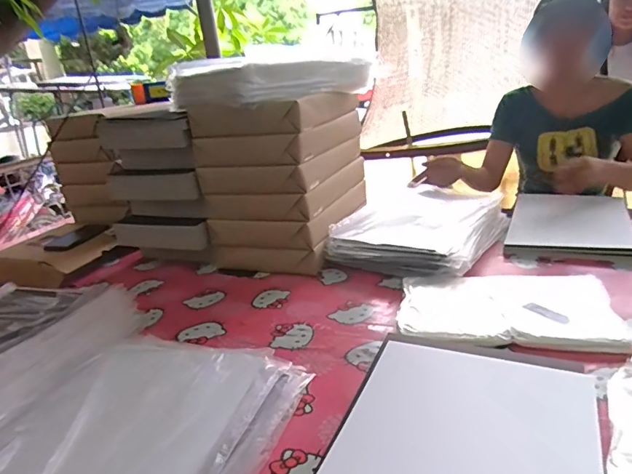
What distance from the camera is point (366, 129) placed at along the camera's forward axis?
6.608 ft

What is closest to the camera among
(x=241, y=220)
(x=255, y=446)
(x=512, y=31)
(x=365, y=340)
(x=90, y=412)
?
(x=255, y=446)

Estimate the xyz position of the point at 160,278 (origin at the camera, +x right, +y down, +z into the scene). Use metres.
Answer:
(-0.384, 0.102, 1.151)

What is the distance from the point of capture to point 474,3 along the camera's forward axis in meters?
1.78

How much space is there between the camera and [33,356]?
673 mm

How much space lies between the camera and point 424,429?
52.6 centimetres

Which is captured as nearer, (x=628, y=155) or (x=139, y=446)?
(x=139, y=446)

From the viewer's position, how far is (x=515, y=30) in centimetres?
174.4

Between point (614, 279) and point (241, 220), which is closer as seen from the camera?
point (614, 279)

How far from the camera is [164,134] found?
1.08 meters

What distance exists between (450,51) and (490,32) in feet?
0.52

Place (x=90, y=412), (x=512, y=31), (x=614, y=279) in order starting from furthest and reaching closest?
(x=512, y=31)
(x=614, y=279)
(x=90, y=412)

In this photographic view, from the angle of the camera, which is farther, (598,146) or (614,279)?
(598,146)

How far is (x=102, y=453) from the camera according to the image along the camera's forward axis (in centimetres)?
55.4

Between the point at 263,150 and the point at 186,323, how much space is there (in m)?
0.38

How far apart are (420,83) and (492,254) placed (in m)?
1.13

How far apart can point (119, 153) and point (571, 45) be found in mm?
1330

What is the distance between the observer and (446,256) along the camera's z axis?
908 millimetres

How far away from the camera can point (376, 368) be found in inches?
24.14

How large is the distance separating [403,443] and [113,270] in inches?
37.33

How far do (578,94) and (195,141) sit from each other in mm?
1168

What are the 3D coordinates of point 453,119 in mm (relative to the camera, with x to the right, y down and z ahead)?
(563, -483, 1912)

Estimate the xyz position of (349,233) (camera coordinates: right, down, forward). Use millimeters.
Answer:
(77, -9, 1080)
